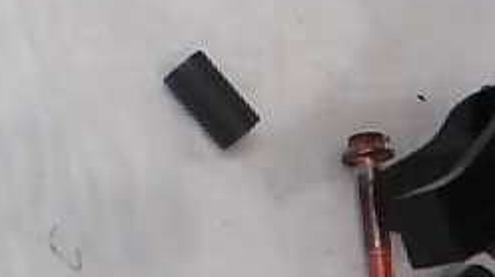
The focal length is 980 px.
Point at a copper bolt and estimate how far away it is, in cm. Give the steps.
Position in the image: (370, 150)
Opposite edges: (368, 134), (368, 272)
Size in pixels = 272 - 134 = 138 px
True size: about 5.3 cm
Depth = focal length * true size / size in pixels = 980 * 5.3 / 138 = 37.6 cm
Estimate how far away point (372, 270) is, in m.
0.37
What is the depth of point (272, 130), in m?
0.38
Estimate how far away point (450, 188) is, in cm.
28.6
